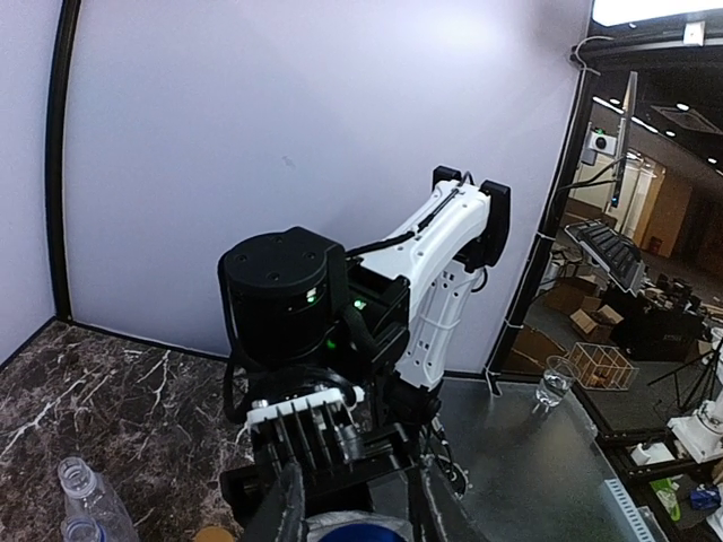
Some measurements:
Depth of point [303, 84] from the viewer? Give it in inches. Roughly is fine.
Roughly 24 in.
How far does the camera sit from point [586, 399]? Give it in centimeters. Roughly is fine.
Roughly 82 cm.
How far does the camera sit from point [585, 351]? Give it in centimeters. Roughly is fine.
Roughly 249 cm.
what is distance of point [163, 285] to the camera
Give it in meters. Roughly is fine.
Roughly 0.74 m.
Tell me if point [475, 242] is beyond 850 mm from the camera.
No.
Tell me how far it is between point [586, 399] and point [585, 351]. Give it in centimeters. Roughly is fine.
Roughly 205 cm.
